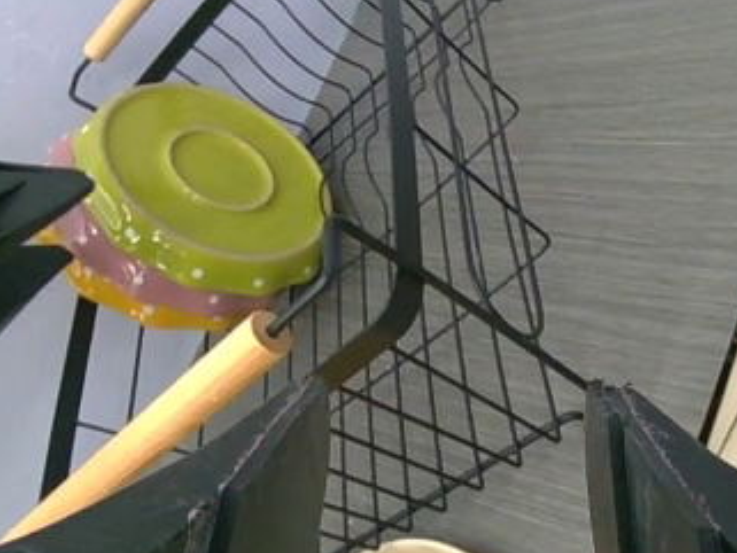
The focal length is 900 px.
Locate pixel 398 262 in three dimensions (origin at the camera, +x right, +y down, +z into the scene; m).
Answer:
(0.012, -0.005, 0.345)

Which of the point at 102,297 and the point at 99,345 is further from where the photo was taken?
the point at 99,345

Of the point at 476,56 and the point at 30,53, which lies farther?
the point at 30,53

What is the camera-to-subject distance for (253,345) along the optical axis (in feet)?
1.027

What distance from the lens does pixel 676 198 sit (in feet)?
1.580

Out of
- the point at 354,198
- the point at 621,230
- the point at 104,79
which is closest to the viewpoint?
the point at 621,230

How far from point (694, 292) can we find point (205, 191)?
0.346m

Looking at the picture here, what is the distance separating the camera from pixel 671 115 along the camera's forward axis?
50.8cm

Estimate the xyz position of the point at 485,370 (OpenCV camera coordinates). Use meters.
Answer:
(0.070, 0.056, 0.526)

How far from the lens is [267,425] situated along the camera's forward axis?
4.90 inches

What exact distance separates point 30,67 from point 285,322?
1.722 ft

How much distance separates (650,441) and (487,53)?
58.1cm

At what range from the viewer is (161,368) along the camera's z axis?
2.647 ft

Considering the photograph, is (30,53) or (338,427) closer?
(338,427)

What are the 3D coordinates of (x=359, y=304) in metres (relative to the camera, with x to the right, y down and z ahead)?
(-0.005, 0.020, 0.642)

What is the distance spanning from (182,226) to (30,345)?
0.242m

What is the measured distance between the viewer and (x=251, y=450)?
4.43 inches

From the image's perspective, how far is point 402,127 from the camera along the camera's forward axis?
1.332 feet

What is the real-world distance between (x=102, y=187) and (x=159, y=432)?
11.90 inches

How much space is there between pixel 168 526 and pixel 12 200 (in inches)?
17.04

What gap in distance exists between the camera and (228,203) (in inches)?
25.41

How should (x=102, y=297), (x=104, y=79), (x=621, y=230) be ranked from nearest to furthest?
(x=621, y=230), (x=102, y=297), (x=104, y=79)

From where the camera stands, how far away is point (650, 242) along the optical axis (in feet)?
1.579
